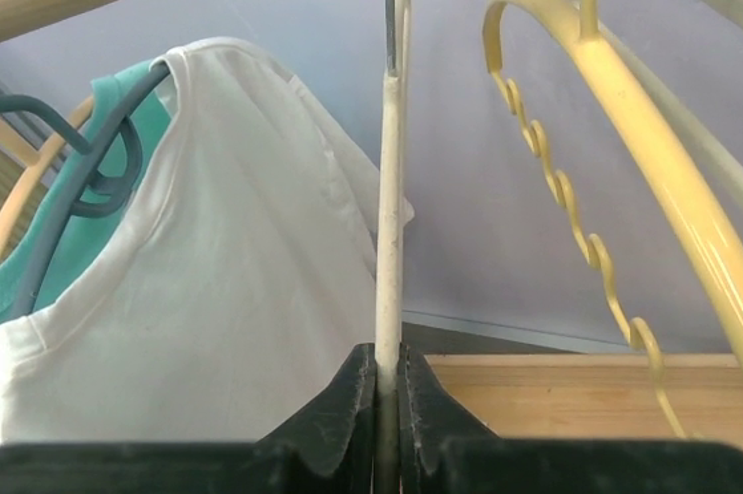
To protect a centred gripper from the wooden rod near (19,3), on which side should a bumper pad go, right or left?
left
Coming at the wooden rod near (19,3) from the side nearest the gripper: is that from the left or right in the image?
right
